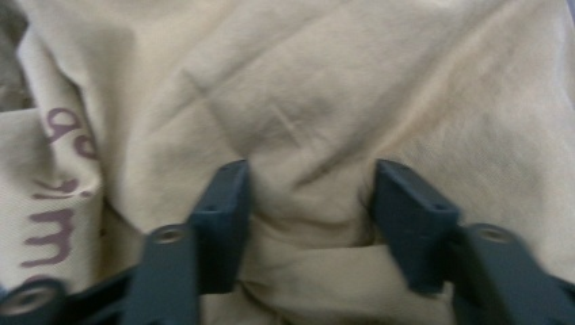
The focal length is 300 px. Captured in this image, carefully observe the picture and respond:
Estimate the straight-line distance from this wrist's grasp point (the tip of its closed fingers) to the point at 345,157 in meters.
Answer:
0.019

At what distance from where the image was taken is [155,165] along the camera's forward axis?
9.9 cm

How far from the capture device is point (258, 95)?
0.094 metres

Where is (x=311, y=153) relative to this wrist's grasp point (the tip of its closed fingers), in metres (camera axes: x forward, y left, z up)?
(-0.017, 0.002, 0.010)

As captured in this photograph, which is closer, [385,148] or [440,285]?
[440,285]

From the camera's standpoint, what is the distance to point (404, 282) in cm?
9.1

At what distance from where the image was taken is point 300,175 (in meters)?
0.097

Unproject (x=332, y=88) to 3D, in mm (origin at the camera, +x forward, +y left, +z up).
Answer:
(95, -15, 24)

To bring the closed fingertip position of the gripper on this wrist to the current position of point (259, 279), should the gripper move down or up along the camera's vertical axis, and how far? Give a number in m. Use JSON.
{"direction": "down", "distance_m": 0.033}

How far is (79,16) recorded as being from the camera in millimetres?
101

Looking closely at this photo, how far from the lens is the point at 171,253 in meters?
0.062

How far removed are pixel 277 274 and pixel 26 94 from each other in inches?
4.25

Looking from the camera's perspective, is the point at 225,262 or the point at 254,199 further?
the point at 254,199

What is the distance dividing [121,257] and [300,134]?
0.079 metres

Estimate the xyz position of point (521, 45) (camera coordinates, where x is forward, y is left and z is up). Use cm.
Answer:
(9.5, -7.6, 3.8)

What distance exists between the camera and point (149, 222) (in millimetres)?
102

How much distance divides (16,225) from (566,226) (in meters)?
0.167

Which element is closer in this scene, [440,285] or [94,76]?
[440,285]

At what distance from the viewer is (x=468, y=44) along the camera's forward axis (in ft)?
0.318

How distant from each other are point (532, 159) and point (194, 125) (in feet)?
0.361

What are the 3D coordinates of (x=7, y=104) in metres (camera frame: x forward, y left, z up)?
(0.100, 0.095, 0.020)

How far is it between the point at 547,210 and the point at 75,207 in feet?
0.491

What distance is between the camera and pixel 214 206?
7.5cm

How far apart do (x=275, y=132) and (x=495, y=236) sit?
0.215 feet

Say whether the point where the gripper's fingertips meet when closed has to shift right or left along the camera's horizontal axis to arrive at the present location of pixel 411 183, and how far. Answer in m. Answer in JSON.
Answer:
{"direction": "right", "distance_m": 0.026}
